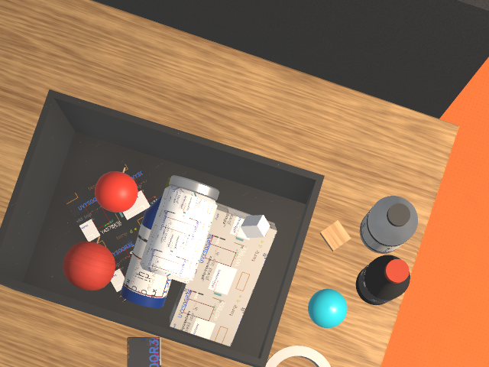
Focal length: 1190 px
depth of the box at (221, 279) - 5.5 ft
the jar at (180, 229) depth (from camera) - 5.1 ft
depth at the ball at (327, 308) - 5.5 ft
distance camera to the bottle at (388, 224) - 5.3 ft
